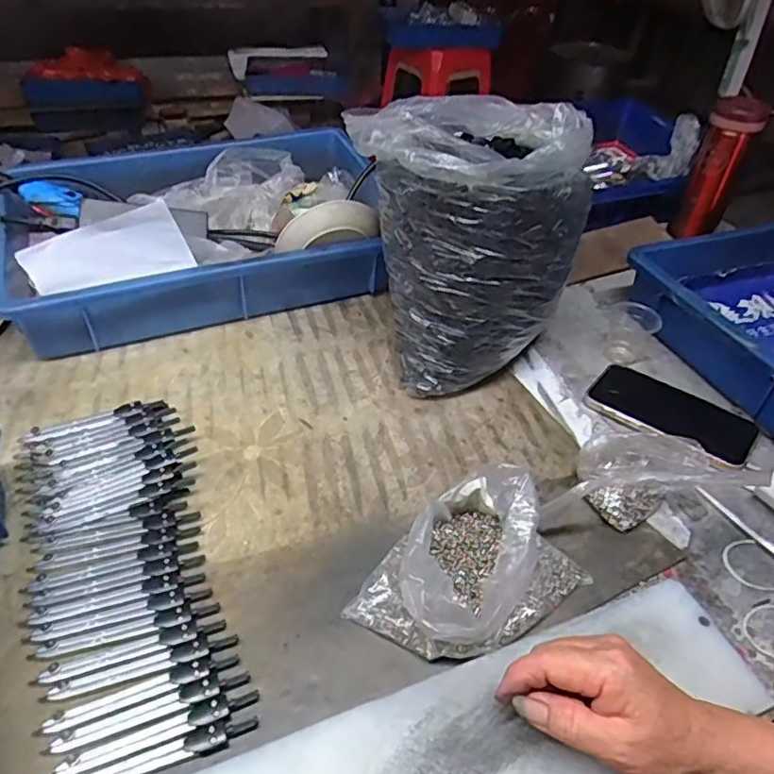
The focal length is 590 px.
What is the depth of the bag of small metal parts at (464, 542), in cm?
41.4
